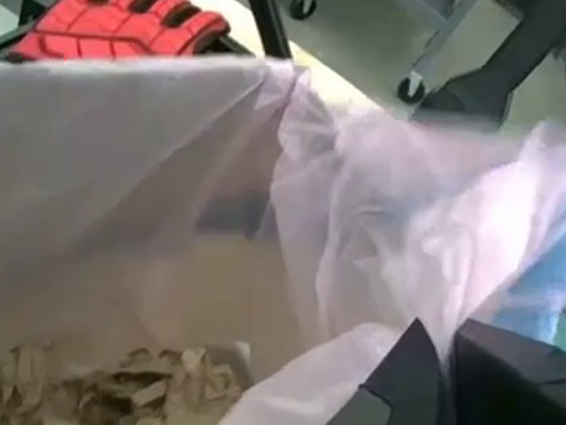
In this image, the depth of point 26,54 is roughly 18.0 in.
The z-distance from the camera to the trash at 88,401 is 10.7 in.
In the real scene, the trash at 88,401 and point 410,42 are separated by 111.4 in, point to point.
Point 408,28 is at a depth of 114.9 in.
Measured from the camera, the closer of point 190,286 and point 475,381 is point 475,381.
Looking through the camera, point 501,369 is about 2.5 in away.
